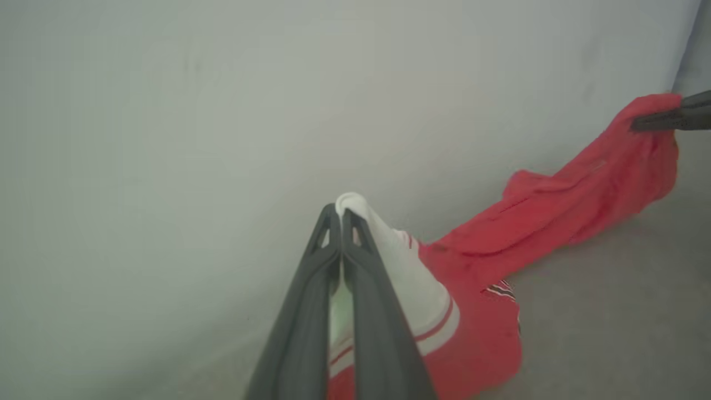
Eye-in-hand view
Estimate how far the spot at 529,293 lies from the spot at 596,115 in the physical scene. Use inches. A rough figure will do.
20

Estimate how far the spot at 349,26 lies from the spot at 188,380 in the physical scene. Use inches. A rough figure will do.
17

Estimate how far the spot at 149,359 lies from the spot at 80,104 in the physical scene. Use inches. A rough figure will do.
15

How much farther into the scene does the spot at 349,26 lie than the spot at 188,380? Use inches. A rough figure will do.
2

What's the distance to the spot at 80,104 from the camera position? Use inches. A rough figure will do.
10

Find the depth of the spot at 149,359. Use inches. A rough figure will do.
16

